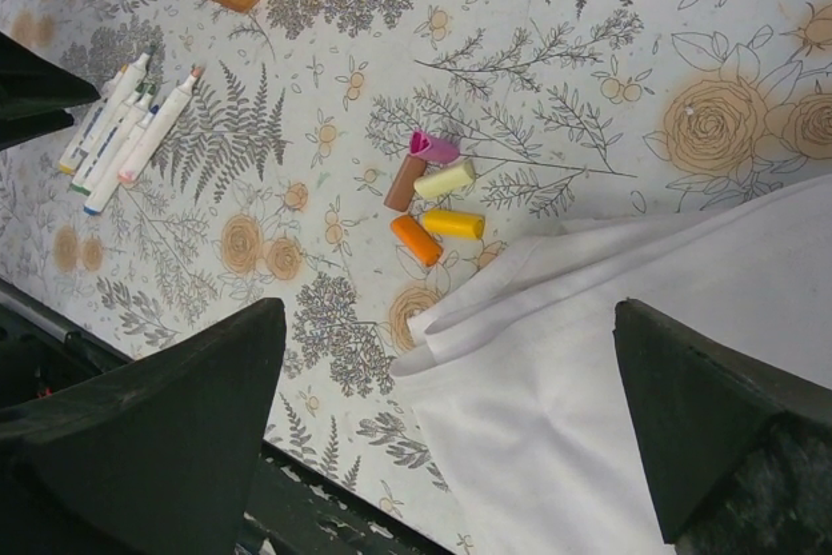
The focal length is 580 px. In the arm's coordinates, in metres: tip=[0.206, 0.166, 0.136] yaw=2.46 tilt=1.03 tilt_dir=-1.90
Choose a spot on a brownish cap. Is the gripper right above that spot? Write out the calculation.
Brownish cap: pixel (402, 191)
Spot straight below the gripper: (582, 294)
Gap right in the picture ~ -0.102 m
Gap up in the picture ~ 0.053 m
Picture right, in the arm's axes = (cos(yaw), sin(yaw)) = (cos(2.46), sin(2.46)) = (-0.777, 0.630)
Picture up, in the arm's axes = (-sin(yaw), cos(yaw)) = (-0.630, -0.777)
Move = gap right * picture right + gap up * picture up = -0.102 * (-0.777, 0.630) + 0.053 * (-0.630, -0.777) = (0.046, -0.105) m
Goal = tip + move = (0.206, 0.166) + (0.046, -0.105) = (0.252, 0.061) m
Distance to move = sqrt(0.046**2 + (-0.105)**2) = 0.115 m
Lined up (within 0.02 m)? 0.115 >= 0.02, so no
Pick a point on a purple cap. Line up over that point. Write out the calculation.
Purple cap: pixel (432, 148)
Spot straight below the gripper: (582, 294)
Gap right in the picture ~ -0.072 m
Gap up in the picture ~ 0.069 m
Picture right, in the arm's axes = (cos(yaw), sin(yaw)) = (cos(2.46), sin(2.46)) = (-0.777, 0.630)
Picture up, in the arm's axes = (-sin(yaw), cos(yaw)) = (-0.630, -0.777)
Move = gap right * picture right + gap up * picture up = -0.072 * (-0.777, 0.630) + 0.069 * (-0.630, -0.777) = (0.012, -0.099) m
Goal = tip + move = (0.206, 0.166) + (0.012, -0.099) = (0.218, 0.067) m
Distance to move = sqrt(0.012**2 + (-0.099)**2) = 0.100 m
Lined up before the move (within 0.02 m)? 0.100 >= 0.02, so no
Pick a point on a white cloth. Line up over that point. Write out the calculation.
White cloth: pixel (810, 275)
Spot straight below the gripper: (582, 294)
Gap right in the picture ~ 0.083 m
Gap up in the picture ~ 0.008 m
Picture right, in the arm's axes = (cos(yaw), sin(yaw)) = (cos(2.46), sin(2.46)) = (-0.777, 0.630)
Picture up, in the arm's axes = (-sin(yaw), cos(yaw)) = (-0.630, -0.777)
Move = gap right * picture right + gap up * picture up = 0.083 * (-0.777, 0.630) + 0.008 * (-0.630, -0.777) = (-0.070, 0.046) m
Goal = tip + move = (0.206, 0.166) + (-0.070, 0.046) = (0.136, 0.212) m
Distance to move = sqrt((-0.070)**2 + 0.046**2) = 0.084 m
Lined up before the move (within 0.02 m)? 0.084 >= 0.02, so no
